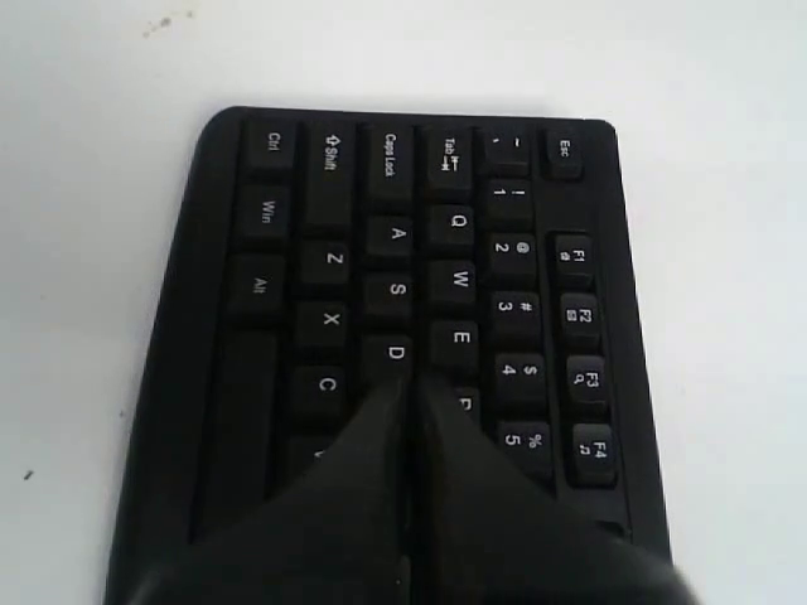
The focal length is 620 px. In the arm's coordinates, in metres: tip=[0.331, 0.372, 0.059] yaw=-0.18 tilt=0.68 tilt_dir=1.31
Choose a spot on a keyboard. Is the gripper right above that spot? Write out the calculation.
Keyboard: at (354, 251)
Going straight down, the gripper lands at: (388, 462)
Offset right in the image ≈ -0.013 m
Offset up in the image ≈ 0.061 m
Image right, in the arm's axes = (cos(yaw), sin(yaw)) = (cos(-0.18), sin(-0.18)) = (0.984, -0.179)
Image up, in the arm's axes = (-sin(yaw), cos(yaw)) = (0.179, 0.984)
Move = offset right × image right + offset up × image up = -0.013 × (0.984, -0.179) + 0.061 × (0.179, 0.984) = (-0.002, 0.062) m
Goal = tip + move = (0.331, 0.372) + (-0.002, 0.062) = (0.329, 0.434) m
Distance to move = √((-0.002)² + 0.062²) = 0.062 m
Lined up (within 0.02 m)? 0.062 ≥ 0.02, so no
